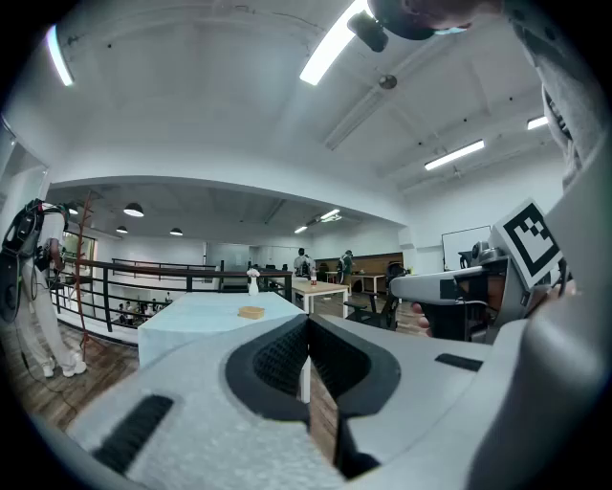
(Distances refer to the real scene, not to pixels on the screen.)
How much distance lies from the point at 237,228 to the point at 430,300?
711.4cm

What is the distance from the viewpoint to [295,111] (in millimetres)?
1987

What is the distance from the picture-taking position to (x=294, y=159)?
2.212 metres

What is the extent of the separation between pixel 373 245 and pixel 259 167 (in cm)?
448.5

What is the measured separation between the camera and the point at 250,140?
190.4 cm

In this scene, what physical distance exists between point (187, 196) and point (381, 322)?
6.540m

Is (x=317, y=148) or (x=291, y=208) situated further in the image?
(x=291, y=208)

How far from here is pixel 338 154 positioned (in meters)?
2.730

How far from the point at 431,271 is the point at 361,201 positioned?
278.6cm

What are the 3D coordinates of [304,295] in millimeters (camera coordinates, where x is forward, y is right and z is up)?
(1844, 1, -669)

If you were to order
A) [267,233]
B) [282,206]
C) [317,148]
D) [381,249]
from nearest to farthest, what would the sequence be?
[317,148], [381,249], [282,206], [267,233]

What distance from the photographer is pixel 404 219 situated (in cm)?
354.8

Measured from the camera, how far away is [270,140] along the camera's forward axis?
206.4cm

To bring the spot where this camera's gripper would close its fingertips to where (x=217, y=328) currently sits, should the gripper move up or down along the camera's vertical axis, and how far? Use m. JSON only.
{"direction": "down", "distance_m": 0.386}

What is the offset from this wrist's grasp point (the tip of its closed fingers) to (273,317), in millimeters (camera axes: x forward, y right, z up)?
(763, -206, -420)

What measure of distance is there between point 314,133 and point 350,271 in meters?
4.097

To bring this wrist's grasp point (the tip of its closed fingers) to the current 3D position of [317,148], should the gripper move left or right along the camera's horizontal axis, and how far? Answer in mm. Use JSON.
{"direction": "right", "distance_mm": 253}

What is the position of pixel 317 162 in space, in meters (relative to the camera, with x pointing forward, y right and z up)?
(2.435, 0.247, 1.512)

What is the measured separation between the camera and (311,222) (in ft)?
19.231

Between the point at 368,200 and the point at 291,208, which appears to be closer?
the point at 368,200

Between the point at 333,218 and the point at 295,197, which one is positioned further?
the point at 333,218

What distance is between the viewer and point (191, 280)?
1.427 m

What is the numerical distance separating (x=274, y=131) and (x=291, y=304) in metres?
2.687

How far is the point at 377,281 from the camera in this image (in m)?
4.636

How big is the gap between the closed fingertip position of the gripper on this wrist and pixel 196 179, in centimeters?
214.9

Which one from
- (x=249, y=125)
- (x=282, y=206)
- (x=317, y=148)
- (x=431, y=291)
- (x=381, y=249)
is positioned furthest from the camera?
(x=282, y=206)

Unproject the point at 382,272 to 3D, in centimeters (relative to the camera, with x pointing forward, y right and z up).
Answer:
(445.3, 262.8, -92.9)
